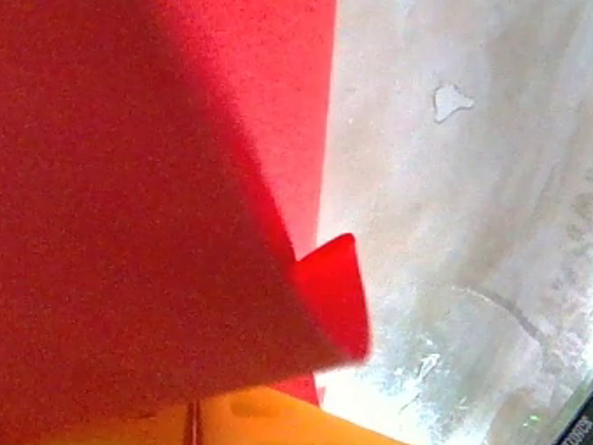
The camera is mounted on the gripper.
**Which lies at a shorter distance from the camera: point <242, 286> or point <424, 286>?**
Point <242, 286>.

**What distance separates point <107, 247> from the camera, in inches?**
2.6 in.

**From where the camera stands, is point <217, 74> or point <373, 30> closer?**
Point <217, 74>.

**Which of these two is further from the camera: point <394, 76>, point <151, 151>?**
Point <394, 76>.

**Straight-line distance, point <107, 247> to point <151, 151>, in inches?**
0.4 in.

